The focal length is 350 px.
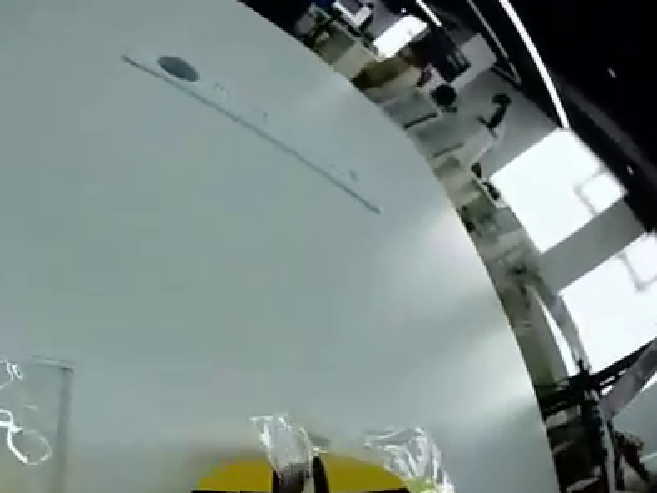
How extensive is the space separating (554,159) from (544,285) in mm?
2082

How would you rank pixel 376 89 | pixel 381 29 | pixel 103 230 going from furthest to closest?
pixel 381 29, pixel 376 89, pixel 103 230

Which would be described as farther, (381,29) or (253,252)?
(381,29)

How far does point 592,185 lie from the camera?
157.08 inches

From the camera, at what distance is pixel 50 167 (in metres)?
0.119

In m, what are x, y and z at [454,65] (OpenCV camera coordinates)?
(1.329, -1.905, 3.163)

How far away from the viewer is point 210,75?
0.952 ft

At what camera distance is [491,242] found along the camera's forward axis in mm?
4268

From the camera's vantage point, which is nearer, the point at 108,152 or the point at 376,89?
the point at 108,152

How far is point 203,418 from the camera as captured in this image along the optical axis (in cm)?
11.2

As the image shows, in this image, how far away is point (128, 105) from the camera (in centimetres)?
18.2

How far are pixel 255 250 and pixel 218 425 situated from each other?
0.330 ft

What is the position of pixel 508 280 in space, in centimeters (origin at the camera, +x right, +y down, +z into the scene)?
(234.9, 37.7, 415.6)

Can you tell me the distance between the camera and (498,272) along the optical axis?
4274 mm

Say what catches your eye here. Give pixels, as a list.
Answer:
- grey cable strip (246, 119)

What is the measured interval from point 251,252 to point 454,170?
3588 millimetres

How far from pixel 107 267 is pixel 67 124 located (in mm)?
91

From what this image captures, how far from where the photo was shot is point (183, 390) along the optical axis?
114 mm
